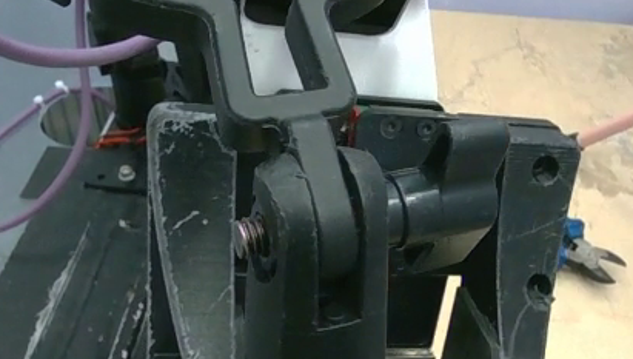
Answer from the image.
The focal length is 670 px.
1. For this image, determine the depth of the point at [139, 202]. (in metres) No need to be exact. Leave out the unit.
0.55
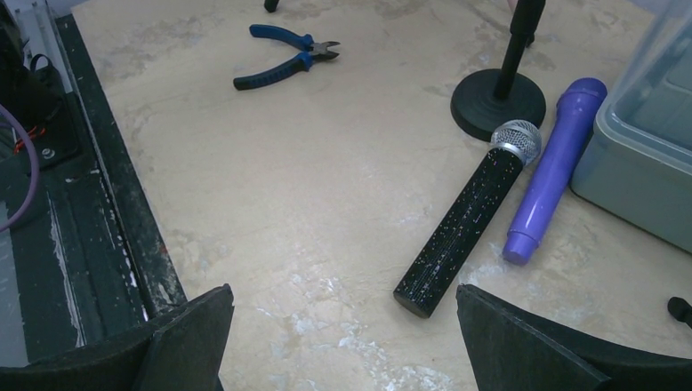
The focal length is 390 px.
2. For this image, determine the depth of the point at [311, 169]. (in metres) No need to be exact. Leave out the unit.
0.45
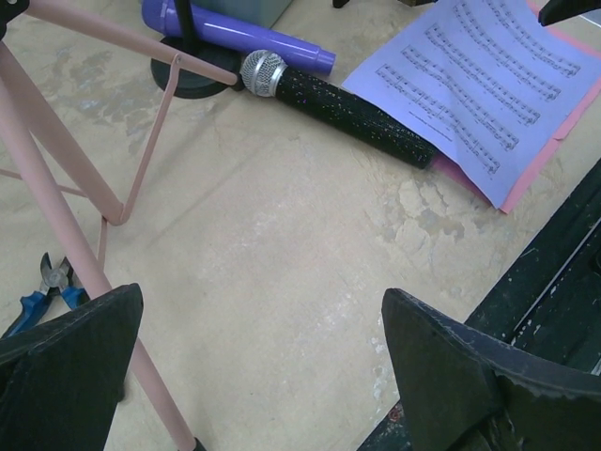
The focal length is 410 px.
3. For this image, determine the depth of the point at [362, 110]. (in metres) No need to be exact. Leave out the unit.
0.43
